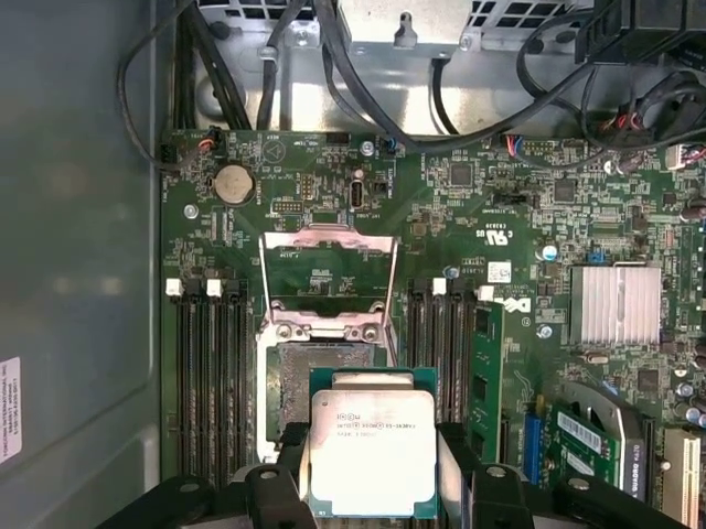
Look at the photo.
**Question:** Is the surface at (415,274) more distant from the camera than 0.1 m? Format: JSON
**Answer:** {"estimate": true}

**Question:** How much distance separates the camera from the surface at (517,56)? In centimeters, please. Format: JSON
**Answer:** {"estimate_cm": 22.9}

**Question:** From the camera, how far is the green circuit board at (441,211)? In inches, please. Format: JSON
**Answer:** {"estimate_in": 9.4}

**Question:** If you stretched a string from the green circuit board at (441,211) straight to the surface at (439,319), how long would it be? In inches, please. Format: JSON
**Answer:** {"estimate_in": 2.3}

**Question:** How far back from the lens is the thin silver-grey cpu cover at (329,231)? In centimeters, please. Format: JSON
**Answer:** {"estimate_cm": 23.3}

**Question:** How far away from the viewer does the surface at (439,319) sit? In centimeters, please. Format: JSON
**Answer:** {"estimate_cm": 23.7}

